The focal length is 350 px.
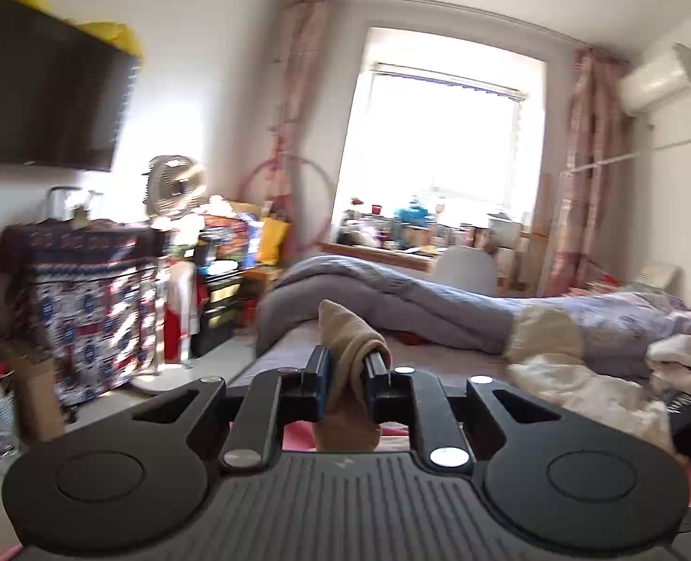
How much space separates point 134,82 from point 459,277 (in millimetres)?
1795

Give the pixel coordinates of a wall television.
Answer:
[40, 84]

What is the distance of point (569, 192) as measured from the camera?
2.015 meters

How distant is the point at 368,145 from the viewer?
3045 millimetres

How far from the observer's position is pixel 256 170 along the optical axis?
246.2cm

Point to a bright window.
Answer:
[440, 131]

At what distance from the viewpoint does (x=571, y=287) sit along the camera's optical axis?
6.619 feet

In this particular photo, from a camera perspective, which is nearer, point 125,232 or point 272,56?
point 125,232

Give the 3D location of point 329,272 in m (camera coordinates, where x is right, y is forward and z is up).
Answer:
(-0.050, 1.089, 0.026)

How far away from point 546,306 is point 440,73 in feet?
8.702

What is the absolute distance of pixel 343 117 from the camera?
93.66 inches

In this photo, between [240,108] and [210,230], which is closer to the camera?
[210,230]

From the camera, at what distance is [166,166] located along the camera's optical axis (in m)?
1.131

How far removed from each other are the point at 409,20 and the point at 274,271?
2.186m

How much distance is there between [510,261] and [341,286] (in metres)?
1.765

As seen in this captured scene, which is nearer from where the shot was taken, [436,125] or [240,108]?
[240,108]

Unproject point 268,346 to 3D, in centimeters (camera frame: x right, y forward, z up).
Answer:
(-23.9, 106.5, -20.5)

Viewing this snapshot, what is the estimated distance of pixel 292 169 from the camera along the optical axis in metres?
2.482

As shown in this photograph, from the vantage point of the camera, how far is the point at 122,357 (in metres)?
1.221
